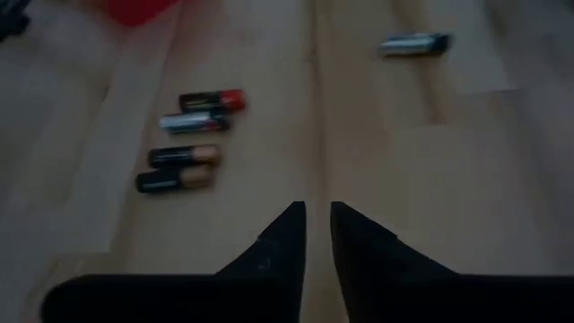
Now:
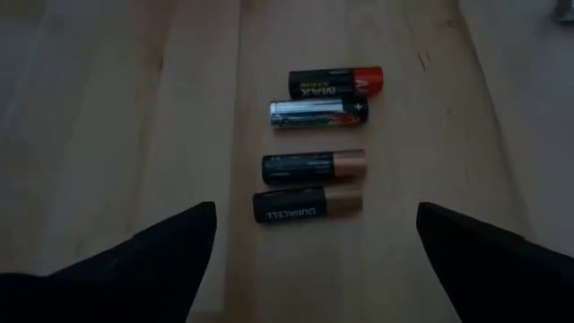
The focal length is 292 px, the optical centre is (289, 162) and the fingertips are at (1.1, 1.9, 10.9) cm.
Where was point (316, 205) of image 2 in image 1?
[176, 180]
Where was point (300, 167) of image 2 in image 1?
[172, 156]
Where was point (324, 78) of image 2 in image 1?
[203, 98]
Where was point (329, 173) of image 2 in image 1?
[190, 160]
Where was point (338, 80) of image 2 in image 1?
[213, 99]
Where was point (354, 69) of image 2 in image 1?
[222, 92]
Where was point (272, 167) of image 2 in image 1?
[154, 156]
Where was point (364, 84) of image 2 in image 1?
[229, 101]
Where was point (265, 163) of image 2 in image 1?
[150, 154]
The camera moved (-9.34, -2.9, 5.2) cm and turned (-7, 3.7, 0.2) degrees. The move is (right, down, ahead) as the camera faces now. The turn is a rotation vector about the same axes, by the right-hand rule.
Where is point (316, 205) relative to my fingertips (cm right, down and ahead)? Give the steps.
In image 1: (176, 180)
Lens distortion: small
Without the rotation = (176, 180) rotated by (7, -3.7, -0.2) degrees = (154, 145)
Shift in x = 154 - 316 = -162 px
Pixels from centre = 154 - 289 = -135 px
Depth = (focal length * move right - pixels from centre * move ahead) / shift = (292 * (-9.34) - (-135) * 5.2) / (-162) = (-2727.28 - (-702)) / (-162) = -2025.28 / (-162) = 12.5 cm
Right of the camera = (x - centre x) * depth / focal length = (316 - 289) * 12.5 / 292 = 1.2 cm
Down from the camera = (y - centre y) * depth / focal length = (205 - 162) * 12.5 / 292 = 1.8 cm
Offset = (right, down, depth) - fingertips = (1.2, 1.8, 12.5) - (1.1, 1.9, 10.9) = (0.1, -0.1, 1.6) cm
If I closed now, would that point be between the fingertips? maybe
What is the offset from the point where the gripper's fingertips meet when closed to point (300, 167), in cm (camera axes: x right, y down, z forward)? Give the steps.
In image 1: (172, 156)
Lens distortion: small
Without the rotation = (172, 156) rotated by (7, -3.7, -0.2) degrees = (148, 120)
Shift in x = 148 - 300 = -152 px
Pixels from centre = 148 - 289 = -141 px
Depth = (focal length * move right - pixels from centre * move ahead) / shift = (292 * (-9.34) - (-141) * 5.2) / (-152) = (-2727.28 - (-733.2)) / (-152) = -1994.08 / (-152) = 13.1 cm
Right of the camera = (x - centre x) * depth / focal length = (300 - 289) * 13.1 / 292 = 0.5 cm
Down from the camera = (y - centre y) * depth / focal length = (167 - 162) * 13.1 / 292 = 0.2 cm
Offset = (right, down, depth) - fingertips = (0.5, 0.2, 13.1) - (1.1, 1.9, 10.9) = (-0.6, -1.7, 2.2) cm
If I closed now, would that point be between the fingertips? no
